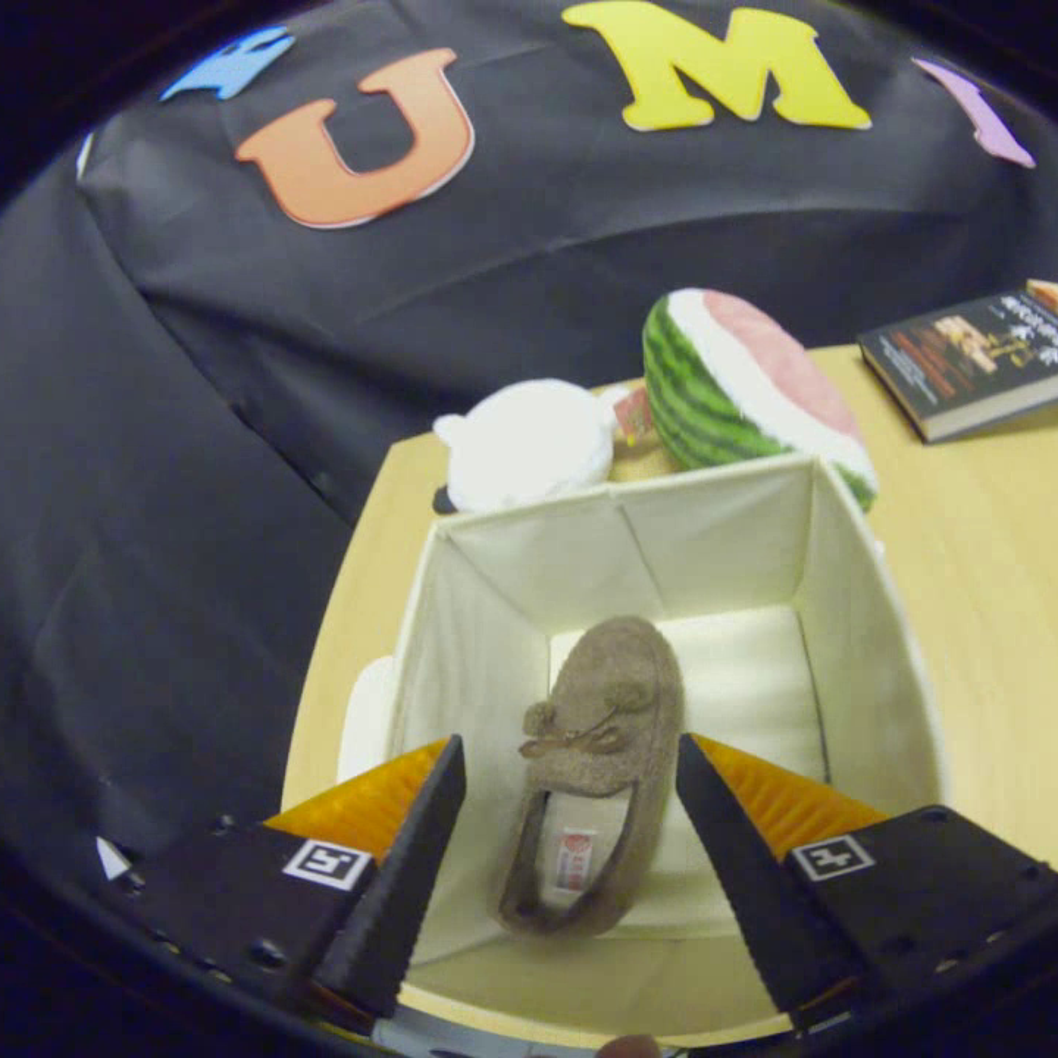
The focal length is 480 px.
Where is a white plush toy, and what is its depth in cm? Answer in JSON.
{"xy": [532, 443], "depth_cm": 37.7}
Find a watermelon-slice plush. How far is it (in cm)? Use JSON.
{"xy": [741, 394], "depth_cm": 29.6}
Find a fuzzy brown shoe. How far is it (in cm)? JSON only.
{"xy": [604, 725], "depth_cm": 25.6}
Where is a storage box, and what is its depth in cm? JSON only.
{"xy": [728, 553], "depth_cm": 26.3}
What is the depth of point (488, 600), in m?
0.28
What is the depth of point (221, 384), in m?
0.57
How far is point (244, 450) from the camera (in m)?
0.62
